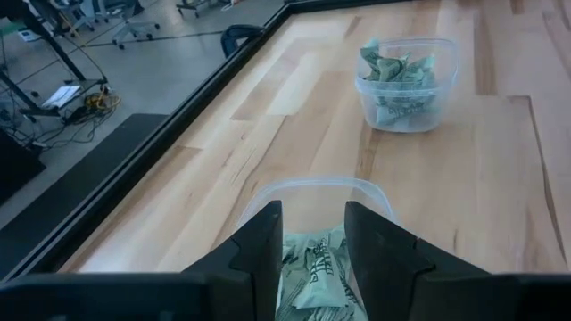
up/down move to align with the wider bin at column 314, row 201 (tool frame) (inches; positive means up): -2
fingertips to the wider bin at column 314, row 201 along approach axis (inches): 5
